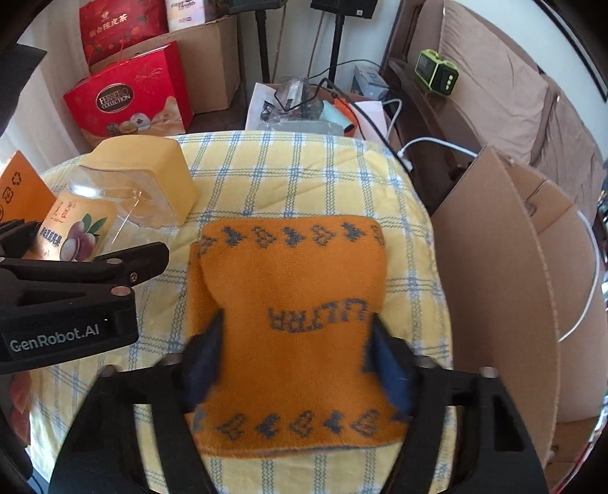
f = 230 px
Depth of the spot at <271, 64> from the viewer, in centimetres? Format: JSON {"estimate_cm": 57.8}
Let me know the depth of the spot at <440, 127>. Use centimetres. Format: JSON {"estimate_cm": 30.2}
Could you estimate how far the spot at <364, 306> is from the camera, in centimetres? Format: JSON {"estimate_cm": 11.2}
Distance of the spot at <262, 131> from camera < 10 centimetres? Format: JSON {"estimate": false}
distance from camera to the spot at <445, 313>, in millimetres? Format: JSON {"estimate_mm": 138}
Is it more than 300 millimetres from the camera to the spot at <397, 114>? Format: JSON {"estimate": true}
